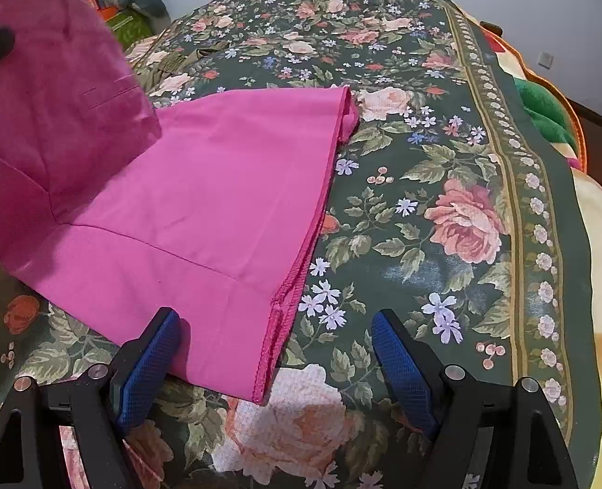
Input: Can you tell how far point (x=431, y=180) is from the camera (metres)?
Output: 0.174 metres
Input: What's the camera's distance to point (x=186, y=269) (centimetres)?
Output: 12.8 centimetres
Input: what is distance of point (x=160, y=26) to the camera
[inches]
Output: 49.0 inches
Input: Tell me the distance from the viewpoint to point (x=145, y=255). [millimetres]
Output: 126 millimetres
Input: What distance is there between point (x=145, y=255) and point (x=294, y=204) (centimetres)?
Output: 9.3 centimetres
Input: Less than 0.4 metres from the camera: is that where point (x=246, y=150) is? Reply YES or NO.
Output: YES
